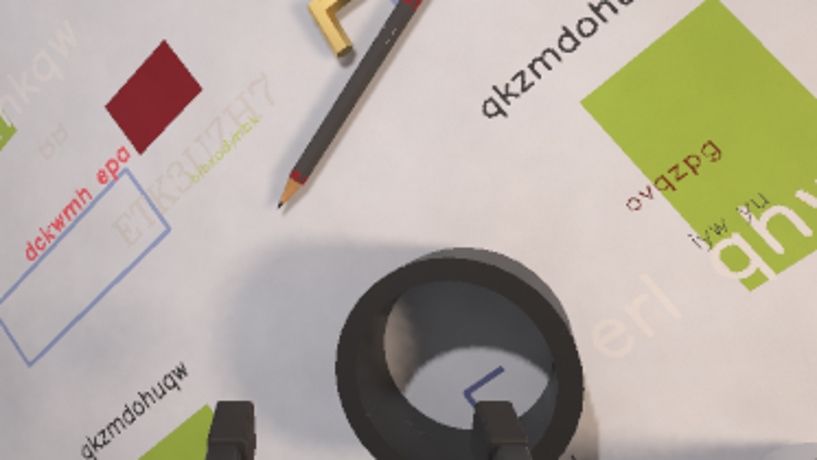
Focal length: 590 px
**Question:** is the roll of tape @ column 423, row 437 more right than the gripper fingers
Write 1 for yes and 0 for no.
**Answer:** 1

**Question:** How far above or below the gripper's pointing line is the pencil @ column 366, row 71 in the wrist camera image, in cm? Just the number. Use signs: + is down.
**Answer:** -7.4

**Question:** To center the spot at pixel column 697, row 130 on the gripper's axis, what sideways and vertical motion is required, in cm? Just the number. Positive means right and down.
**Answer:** [+13.7, -5.8]

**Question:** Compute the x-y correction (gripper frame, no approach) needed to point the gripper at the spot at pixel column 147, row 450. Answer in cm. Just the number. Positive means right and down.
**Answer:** [-11.2, +13.2]

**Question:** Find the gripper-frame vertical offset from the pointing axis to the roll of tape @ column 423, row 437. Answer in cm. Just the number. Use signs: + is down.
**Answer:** +7.0

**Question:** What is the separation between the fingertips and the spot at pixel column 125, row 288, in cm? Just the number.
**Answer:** 21.0

